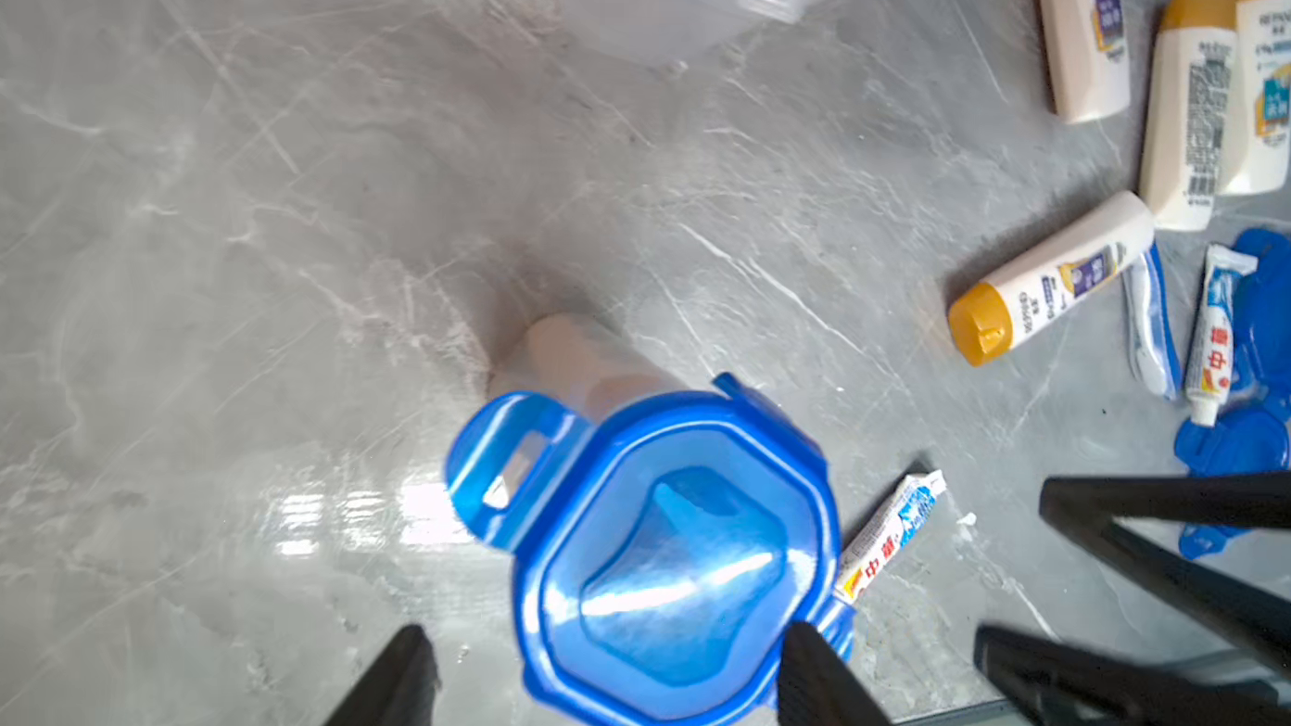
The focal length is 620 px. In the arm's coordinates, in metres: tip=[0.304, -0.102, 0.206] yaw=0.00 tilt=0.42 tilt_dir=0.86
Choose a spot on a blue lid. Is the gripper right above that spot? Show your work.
Blue lid: pixel (669, 525)
Spot straight below the gripper: (553, 514)
Offset right in the image ≈ 0.027 m
Offset up in the image ≈ -0.006 m
Image right, in the arm's axes = (cos(yaw), sin(yaw)) = (cos(0.00), sin(0.00)) = (1.000, 0.000)
Image up, in the arm's axes = (-sin(yaw), cos(yaw)) = (0.000, 1.000)
Move = offset right · image right + offset up · image up = 0.027 · (1.000, 0.000) + (-0.006) · (0.000, 1.000) = (0.027, -0.006) m
Target = tip + move = (0.304, -0.102) + (0.027, -0.006) = (0.331, -0.108) m
Length of the move = √(0.027² + (-0.006)²) = 0.028 m
Lined up (within 0.02 m)? 0.028 ≥ 0.02, so no
